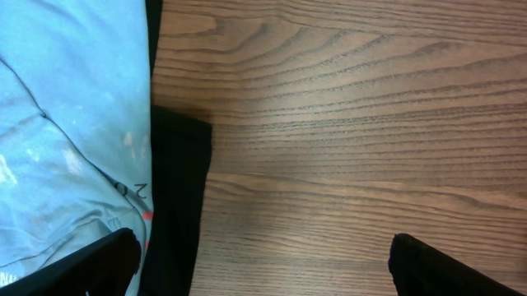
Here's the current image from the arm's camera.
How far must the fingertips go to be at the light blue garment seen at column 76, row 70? 19.2 cm
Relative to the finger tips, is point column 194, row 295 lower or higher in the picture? lower
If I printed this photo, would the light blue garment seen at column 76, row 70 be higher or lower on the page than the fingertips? higher
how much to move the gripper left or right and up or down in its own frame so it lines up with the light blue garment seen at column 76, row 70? left: 13.8 cm and up: 3.8 cm
